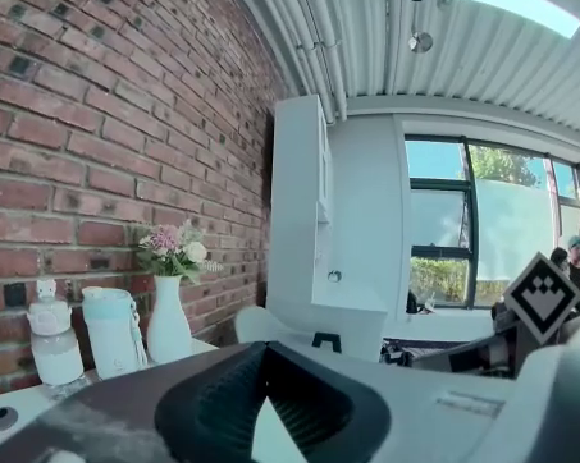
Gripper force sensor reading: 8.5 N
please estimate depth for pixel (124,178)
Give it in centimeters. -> 34.0 cm
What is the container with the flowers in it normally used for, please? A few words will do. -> Holding and displaying flowers
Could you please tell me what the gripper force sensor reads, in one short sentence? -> The gripper force sensor reads 8.5 N.
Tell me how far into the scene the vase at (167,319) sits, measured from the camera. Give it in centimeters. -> 32.9 cm
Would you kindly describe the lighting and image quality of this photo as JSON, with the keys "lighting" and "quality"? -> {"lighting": "bright, with daylight from the windows", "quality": "slightly soft, with wide-angle distortion"}
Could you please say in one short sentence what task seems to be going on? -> The task isn't clear from this photo, as the gripper doesn't appear to be holding anything.
